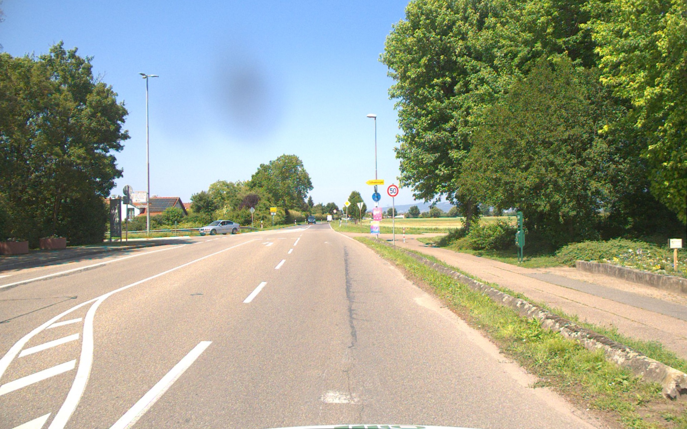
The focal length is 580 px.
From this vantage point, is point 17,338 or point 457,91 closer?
point 17,338

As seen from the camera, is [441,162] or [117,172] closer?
[441,162]

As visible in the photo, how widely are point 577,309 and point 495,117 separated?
14029 mm

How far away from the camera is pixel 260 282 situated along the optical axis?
12519mm

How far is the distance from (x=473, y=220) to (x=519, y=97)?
40.5 feet

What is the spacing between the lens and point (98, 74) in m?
32.2

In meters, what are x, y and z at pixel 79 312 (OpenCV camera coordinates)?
(-4.27, 1.54, 9.14)

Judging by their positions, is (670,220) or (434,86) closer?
(670,220)

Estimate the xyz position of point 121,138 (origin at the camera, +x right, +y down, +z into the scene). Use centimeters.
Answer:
(-1423, -428, 3602)

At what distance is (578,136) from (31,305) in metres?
18.3

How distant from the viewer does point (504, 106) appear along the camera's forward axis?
21.7m

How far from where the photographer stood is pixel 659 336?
761 centimetres

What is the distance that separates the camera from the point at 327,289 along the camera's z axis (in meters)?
11.6

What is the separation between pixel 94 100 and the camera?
3143 cm

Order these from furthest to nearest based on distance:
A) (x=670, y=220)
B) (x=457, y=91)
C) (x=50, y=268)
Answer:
1. (x=457, y=91)
2. (x=670, y=220)
3. (x=50, y=268)

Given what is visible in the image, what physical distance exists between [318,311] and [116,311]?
3.19 m

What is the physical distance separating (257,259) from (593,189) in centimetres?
1332

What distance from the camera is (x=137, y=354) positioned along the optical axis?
630 cm

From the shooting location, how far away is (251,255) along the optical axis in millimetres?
20725

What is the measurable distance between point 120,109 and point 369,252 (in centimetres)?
1878

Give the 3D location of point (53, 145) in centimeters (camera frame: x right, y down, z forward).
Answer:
(-1492, -316, 2916)

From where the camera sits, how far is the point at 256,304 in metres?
9.81

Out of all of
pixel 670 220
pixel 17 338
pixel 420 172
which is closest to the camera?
pixel 17 338
